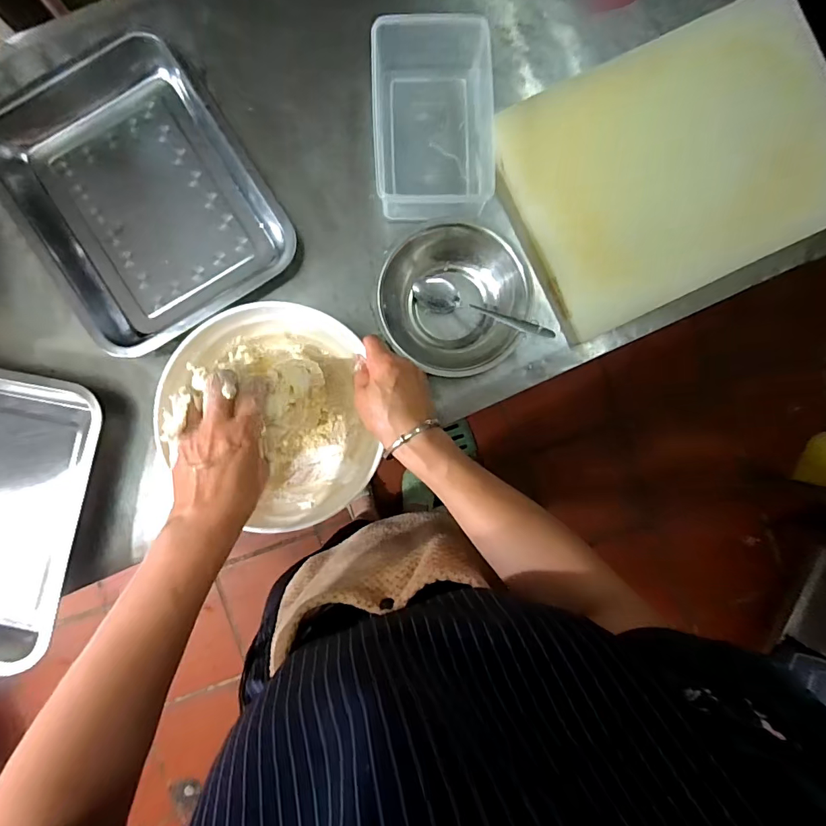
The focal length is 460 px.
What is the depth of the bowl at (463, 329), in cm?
51.1
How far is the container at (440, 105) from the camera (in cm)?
50.4
